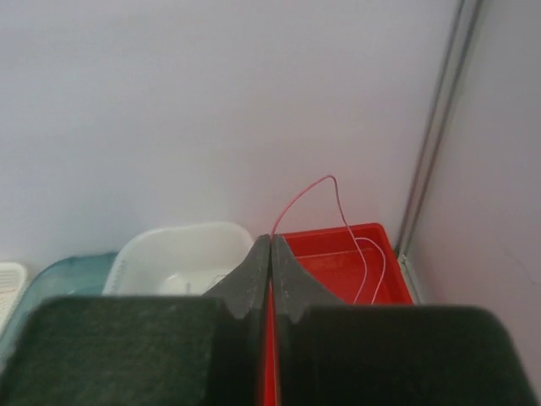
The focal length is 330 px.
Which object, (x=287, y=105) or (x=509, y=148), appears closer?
(x=509, y=148)

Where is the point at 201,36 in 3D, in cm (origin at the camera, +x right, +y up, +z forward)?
(-10.5, 23.9, 48.4)

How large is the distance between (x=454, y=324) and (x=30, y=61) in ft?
2.082

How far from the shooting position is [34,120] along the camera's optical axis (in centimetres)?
55.5

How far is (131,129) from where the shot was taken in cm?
58.0

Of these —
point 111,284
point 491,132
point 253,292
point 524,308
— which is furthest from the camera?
point 111,284

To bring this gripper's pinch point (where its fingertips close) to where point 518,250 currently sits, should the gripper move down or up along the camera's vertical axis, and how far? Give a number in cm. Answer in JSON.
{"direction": "down", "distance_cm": 5.2}

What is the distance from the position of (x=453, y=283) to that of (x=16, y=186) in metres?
0.877

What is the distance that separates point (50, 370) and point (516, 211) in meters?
0.542

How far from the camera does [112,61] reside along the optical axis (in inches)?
19.62

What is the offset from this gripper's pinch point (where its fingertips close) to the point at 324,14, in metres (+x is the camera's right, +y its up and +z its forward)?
(0.075, 0.284, 0.327)

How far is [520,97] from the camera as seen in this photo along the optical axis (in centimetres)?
42.3

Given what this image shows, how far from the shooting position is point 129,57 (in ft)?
1.629

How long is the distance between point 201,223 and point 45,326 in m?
0.741

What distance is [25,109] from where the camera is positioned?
0.541m

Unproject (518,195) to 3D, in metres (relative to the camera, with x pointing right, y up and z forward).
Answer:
(0.329, 0.005, 0.438)

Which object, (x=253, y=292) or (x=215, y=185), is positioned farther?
(x=215, y=185)

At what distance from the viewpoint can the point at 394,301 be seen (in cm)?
71.4

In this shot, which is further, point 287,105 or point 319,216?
point 319,216

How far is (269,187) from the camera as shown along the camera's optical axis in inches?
27.40

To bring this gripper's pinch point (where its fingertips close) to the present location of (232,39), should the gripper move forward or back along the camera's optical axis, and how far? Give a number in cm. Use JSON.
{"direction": "forward", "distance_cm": 34.0}

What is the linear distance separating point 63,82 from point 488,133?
2.146 ft

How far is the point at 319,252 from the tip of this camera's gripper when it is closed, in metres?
0.700

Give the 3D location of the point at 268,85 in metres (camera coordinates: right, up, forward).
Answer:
(-0.007, 0.188, 0.541)

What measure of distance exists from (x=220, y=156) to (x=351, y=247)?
40.9cm

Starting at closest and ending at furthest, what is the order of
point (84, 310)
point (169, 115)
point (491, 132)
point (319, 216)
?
point (84, 310)
point (491, 132)
point (169, 115)
point (319, 216)

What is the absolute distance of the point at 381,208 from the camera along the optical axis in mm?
768
